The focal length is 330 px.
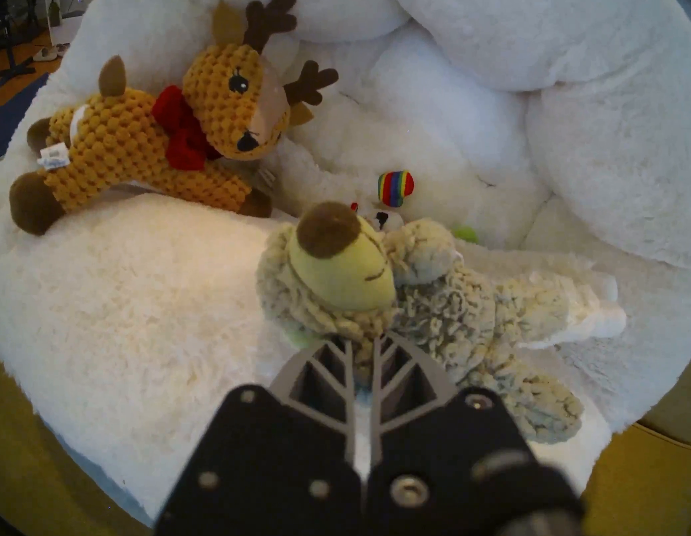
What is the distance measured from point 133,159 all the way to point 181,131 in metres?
0.031

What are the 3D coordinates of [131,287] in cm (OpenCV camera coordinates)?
(-9.8, 1.0, 14.3)

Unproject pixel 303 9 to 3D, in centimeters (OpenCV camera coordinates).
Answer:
(-2.7, -15.8, 17.6)

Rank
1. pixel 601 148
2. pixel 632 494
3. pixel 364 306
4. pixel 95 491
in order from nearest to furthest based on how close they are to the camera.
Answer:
pixel 364 306, pixel 601 148, pixel 95 491, pixel 632 494

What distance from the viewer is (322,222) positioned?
83 mm

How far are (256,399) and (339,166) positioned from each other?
0.247 m

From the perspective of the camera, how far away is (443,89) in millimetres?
245

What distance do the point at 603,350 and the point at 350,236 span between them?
0.220 m

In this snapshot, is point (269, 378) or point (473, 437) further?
point (269, 378)

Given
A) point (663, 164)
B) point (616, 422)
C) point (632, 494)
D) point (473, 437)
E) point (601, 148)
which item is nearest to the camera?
point (473, 437)

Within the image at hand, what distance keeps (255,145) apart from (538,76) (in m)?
0.173

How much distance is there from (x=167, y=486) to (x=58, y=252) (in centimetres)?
12.0

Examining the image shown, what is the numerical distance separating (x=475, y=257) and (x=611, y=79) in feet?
0.438

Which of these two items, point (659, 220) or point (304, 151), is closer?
point (659, 220)

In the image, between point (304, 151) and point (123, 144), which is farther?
point (304, 151)

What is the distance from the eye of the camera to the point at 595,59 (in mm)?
129

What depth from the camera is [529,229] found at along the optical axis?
11.51 inches

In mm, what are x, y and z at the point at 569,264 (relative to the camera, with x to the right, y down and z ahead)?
(146, -1, 195)

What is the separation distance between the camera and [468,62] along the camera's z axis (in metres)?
0.201

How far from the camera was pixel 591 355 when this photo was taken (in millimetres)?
204

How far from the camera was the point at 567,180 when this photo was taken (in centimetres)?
20.9

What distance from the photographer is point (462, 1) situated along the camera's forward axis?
0.471 feet

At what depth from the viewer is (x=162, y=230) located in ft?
0.542
